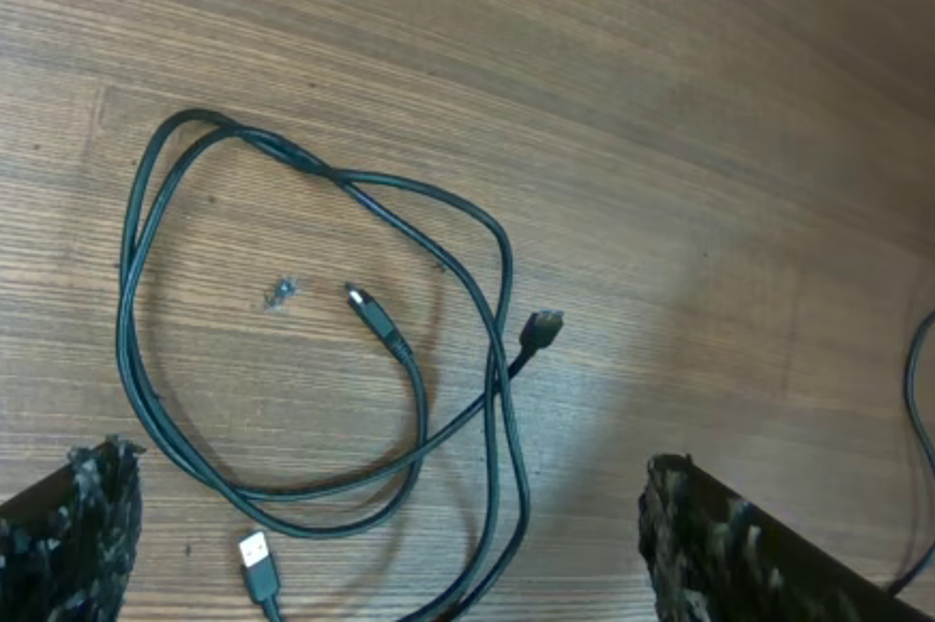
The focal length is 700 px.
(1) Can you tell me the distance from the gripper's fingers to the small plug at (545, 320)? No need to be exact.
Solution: Approximately 327 mm.
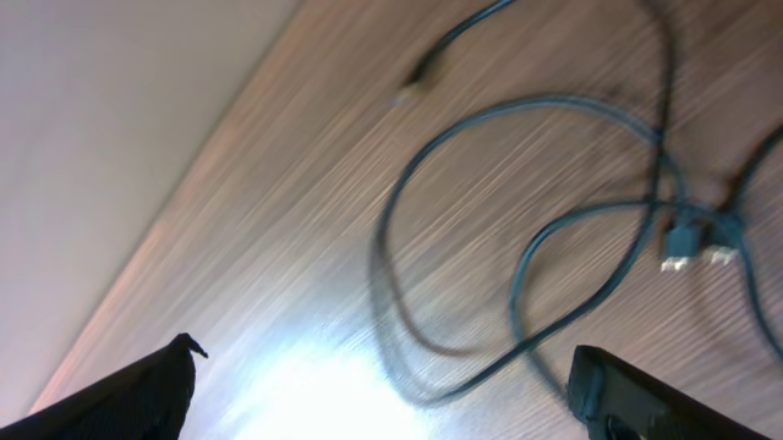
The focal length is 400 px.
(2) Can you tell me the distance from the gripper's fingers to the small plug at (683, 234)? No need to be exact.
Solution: Approximately 214 mm.
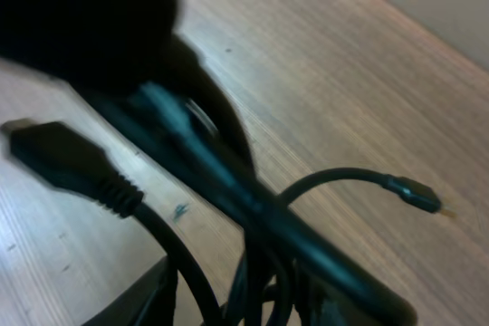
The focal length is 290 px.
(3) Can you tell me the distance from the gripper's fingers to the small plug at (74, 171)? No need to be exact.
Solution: Approximately 59 mm.
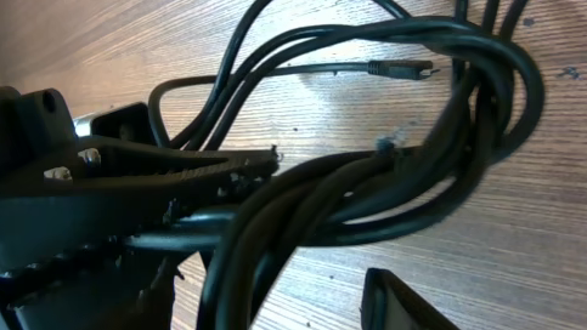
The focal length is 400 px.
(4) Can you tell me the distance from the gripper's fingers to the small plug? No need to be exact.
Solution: Approximately 178 mm.
